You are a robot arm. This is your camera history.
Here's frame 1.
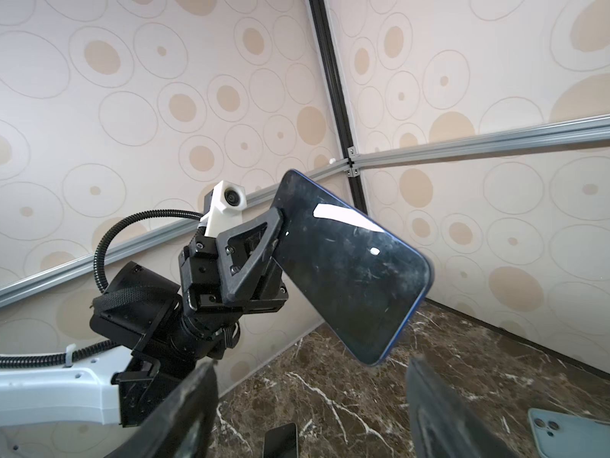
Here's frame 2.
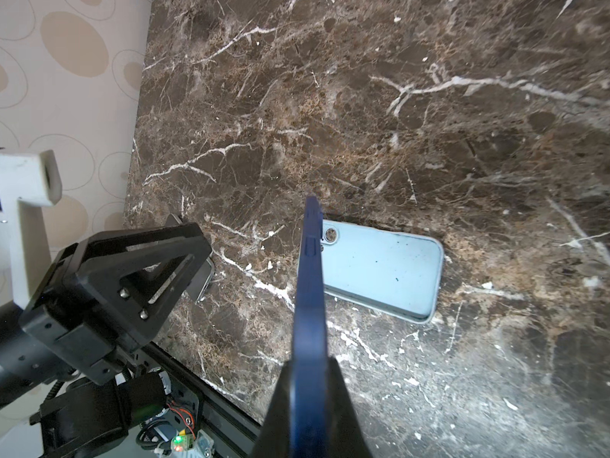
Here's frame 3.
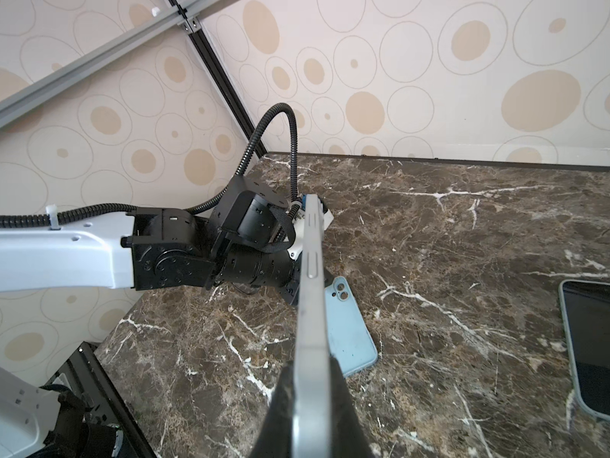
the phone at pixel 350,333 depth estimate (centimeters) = 41.2
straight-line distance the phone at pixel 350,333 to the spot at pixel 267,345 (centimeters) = 15.2
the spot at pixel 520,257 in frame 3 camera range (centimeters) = 38.5
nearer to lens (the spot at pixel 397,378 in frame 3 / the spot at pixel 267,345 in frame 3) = spot at pixel 397,378 in frame 3
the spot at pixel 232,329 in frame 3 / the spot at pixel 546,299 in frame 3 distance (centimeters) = 50.7
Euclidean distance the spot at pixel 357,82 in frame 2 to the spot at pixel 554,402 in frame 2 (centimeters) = 31.6
